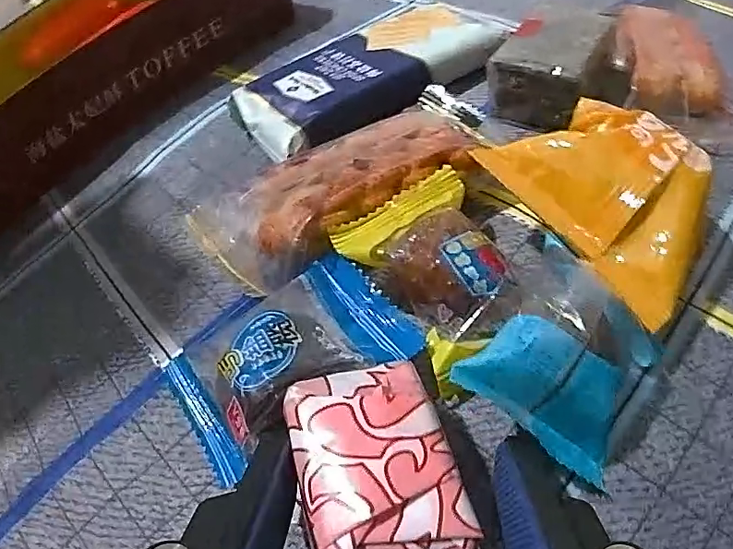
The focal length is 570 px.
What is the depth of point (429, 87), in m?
0.206
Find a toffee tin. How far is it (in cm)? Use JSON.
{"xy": [95, 101], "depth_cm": 23.5}
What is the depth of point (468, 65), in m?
0.225
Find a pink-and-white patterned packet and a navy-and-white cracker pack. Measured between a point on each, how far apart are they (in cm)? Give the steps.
Pink-and-white patterned packet: pixel (386, 489), depth ≈ 10.4 cm
Navy-and-white cracker pack: pixel (335, 83), depth ≈ 21.5 cm
Difference in the image plane ≈ 12.5 cm
Depth difference = 21.5 - 10.4 = 11.1 cm
Straight-line distance = √(difference in the image plane² + depth difference²) = √(12.5² + 11.1²) = 16.7 cm
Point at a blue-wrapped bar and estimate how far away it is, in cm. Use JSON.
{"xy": [547, 378], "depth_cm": 11.7}
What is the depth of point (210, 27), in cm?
26.3
